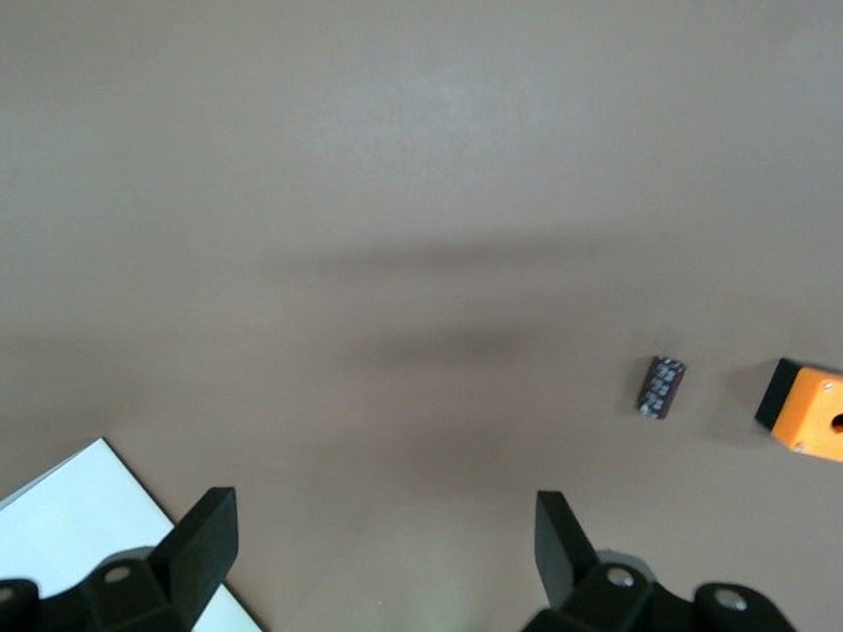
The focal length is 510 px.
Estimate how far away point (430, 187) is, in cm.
50.5
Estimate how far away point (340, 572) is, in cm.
64.0
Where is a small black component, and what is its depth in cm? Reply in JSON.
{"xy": [663, 387], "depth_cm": 52.7}
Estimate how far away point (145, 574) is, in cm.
10.6
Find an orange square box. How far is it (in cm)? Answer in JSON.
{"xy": [806, 411], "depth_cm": 49.1}
